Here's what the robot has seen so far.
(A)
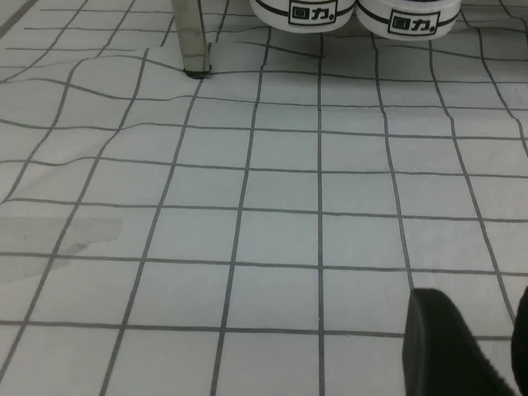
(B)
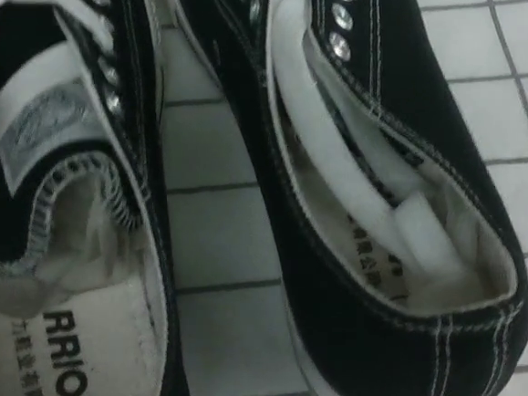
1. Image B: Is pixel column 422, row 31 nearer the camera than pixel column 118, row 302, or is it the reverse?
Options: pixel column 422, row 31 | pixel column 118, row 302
pixel column 118, row 302
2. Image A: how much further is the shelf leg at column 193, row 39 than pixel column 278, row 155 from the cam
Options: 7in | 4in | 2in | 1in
2in
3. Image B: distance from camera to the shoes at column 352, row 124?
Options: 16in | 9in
9in
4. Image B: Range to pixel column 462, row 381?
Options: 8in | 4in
8in
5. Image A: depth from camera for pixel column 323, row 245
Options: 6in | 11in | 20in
11in
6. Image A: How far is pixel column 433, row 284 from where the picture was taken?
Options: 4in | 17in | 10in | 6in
10in
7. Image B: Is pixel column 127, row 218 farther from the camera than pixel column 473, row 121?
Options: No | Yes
No
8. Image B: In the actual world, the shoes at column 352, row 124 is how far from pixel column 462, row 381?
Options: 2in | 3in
3in
